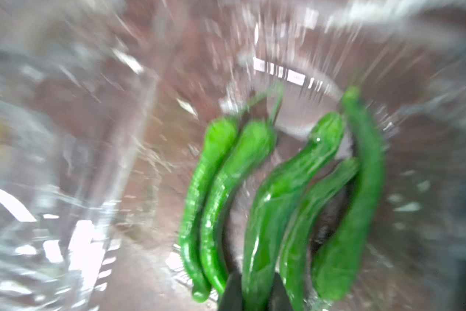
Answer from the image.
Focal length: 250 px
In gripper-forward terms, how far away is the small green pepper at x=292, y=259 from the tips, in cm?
2.6 centimetres
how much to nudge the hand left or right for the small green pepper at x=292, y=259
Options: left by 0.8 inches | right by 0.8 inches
right by 0.8 inches
